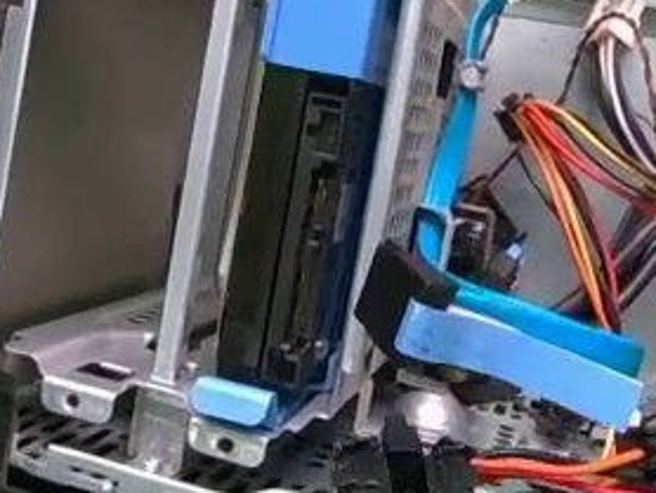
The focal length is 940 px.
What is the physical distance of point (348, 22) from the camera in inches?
7.31

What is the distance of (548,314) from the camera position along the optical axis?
15.3cm

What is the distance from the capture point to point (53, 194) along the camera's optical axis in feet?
0.842

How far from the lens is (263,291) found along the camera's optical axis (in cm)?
19.9

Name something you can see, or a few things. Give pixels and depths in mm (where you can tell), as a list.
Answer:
- disk [298,211]: 197 mm
- blue flat cable [522,362]

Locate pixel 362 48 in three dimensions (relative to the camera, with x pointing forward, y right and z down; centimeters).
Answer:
(18.6, 0.7, -4.0)

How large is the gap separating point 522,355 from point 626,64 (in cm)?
20.4

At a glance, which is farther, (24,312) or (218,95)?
(24,312)

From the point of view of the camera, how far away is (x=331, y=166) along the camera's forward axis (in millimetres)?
195

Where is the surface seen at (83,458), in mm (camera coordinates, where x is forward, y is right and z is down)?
(198, -50, 43)

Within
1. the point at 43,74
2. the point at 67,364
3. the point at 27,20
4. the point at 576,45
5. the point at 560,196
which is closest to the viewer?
the point at 27,20

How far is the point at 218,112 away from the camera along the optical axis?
198mm

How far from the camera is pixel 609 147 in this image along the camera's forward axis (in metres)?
0.258

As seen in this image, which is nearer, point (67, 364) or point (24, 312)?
point (67, 364)

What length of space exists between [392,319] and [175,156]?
0.708ft

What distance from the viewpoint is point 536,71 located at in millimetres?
326

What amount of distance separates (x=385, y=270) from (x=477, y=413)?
0.152 m

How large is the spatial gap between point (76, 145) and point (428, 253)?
105 mm
